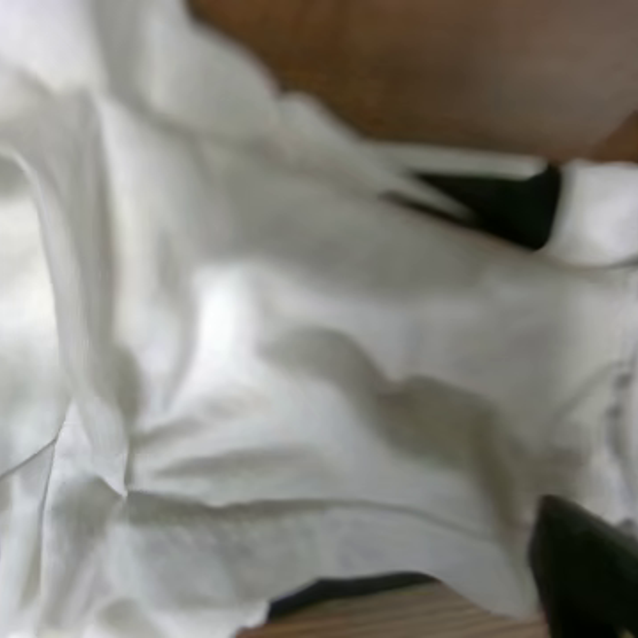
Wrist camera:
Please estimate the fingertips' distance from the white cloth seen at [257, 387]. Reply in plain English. That's about 4.7 cm.
